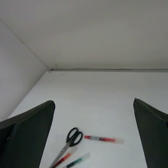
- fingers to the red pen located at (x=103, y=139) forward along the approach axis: 2.6 inches.
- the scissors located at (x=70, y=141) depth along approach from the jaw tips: 3.0 inches.
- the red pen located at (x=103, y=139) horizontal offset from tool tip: Right by 0.8 inches.
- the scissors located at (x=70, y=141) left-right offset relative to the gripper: Left by 3.6 inches.
